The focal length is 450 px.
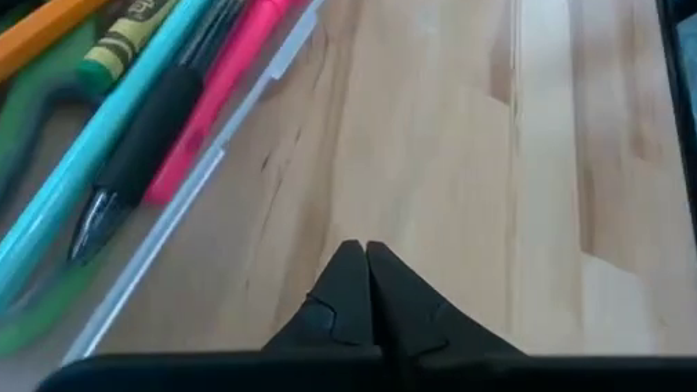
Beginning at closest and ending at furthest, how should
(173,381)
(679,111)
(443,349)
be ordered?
(173,381), (443,349), (679,111)

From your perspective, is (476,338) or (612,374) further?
(476,338)

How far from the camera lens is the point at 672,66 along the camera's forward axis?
12.70 inches

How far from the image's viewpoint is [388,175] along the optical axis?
0.18m

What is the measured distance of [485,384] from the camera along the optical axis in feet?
0.15

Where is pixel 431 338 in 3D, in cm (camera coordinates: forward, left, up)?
(6.3, -1.1, -2.0)

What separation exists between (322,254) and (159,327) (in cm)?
5.7

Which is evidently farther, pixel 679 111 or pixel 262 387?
pixel 679 111

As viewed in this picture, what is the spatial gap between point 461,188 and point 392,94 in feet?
0.17

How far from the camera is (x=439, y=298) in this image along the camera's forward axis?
7.6 centimetres

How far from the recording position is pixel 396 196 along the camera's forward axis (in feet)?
0.59

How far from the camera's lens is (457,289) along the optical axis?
0.589 ft

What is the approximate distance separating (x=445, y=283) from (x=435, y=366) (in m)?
0.12

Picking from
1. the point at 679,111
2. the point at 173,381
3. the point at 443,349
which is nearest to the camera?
the point at 173,381

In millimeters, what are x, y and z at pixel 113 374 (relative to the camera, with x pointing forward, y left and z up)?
(34, 18, -14)

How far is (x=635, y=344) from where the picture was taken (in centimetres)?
21.5

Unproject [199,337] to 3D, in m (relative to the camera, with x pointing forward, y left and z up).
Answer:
(0.131, 0.044, -0.042)

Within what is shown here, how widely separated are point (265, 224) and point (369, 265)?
6.7 centimetres

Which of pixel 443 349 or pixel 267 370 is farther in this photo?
pixel 443 349

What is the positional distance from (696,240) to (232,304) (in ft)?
0.89

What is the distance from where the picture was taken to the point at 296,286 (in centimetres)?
14.9

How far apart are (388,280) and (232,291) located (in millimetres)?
72

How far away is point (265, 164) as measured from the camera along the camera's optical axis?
15.8cm
